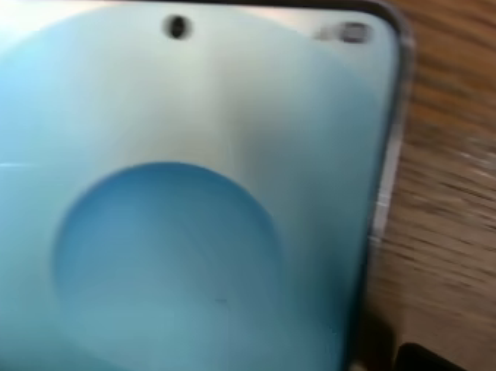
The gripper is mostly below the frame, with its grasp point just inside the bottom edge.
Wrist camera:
> In the end effector's frame, where vertically is the phone @ (177, 113) compared with the gripper's line of pointing? A rough figure will do.
About 5 cm up.
